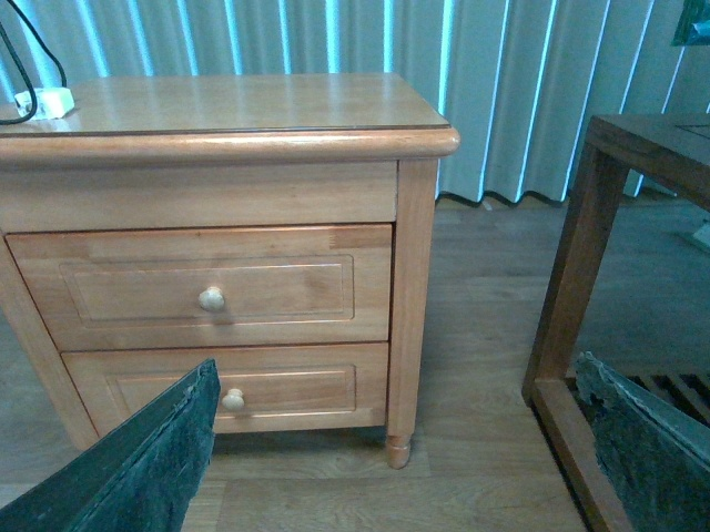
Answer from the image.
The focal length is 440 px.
> Depth of the spot at 130,311 from the viewer?
Its depth is about 47.1cm.
> How far away does the spot at 245,494 sit from the point where this was shot?
The camera is 61.2cm from the spot at 245,494.
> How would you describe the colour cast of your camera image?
The image has a cool, bluish-green tint, especially over the curtain and floor.
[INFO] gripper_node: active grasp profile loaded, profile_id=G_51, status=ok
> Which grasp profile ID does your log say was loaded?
G_51
> For this photo, is the spot at 351,194 or the spot at 456,396 closer to the camera?
It's the spot at 351,194.
> Is the spot at 455,346 nearer the camera than the drawer at pixel 205,286 is? (Y/N)
N.
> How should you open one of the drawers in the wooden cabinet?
Grip its round knob firmly and pull it straight out slowly.
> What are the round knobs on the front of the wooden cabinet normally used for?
Pulling the drawers open
